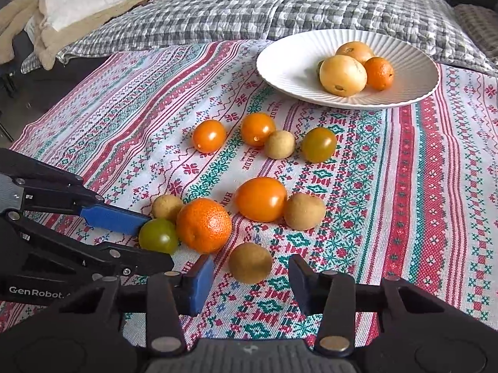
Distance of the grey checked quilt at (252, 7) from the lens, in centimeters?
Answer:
42.6 centimeters
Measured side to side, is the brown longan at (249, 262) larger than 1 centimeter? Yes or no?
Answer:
yes
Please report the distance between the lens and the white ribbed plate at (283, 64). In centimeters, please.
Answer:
31.8 centimeters
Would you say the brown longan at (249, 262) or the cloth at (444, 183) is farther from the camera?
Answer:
the cloth
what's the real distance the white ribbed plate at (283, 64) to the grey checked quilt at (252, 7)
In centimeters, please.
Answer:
20.7 centimeters
